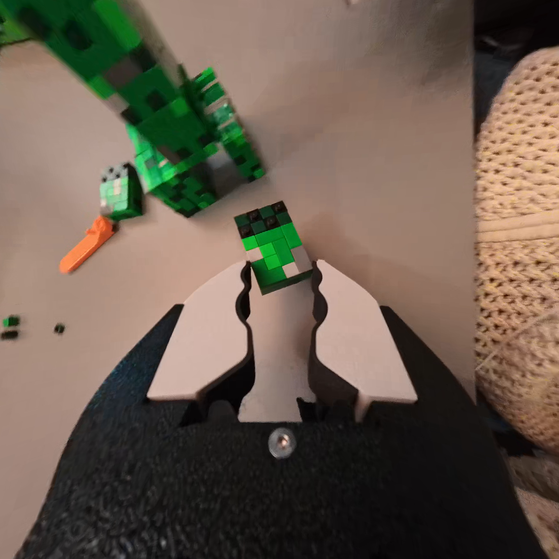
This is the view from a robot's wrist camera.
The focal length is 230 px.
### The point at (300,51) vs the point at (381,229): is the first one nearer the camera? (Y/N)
N.

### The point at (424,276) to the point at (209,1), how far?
Roughly 13.7 inches.

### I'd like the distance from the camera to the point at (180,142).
Roughly 5.7 inches.

